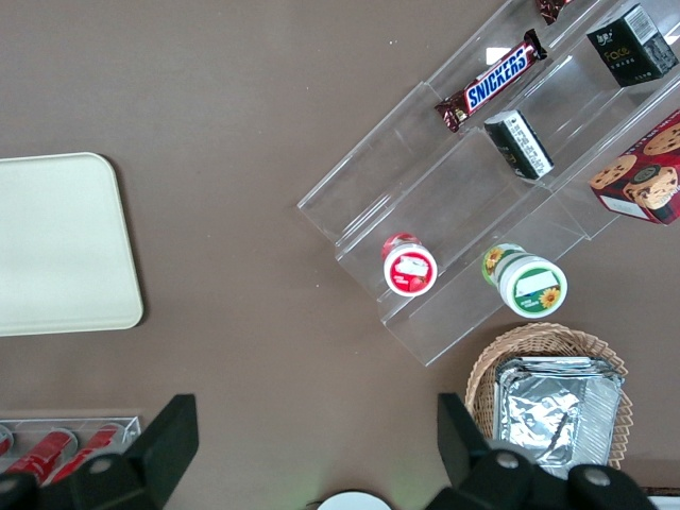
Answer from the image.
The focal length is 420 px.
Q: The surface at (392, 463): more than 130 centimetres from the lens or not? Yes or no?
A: No
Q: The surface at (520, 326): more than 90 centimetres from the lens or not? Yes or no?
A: No
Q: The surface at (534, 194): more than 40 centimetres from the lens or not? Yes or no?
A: Yes
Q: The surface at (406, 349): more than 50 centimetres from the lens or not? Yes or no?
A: Yes
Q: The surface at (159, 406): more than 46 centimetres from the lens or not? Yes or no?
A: Yes
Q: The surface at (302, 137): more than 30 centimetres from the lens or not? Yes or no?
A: Yes
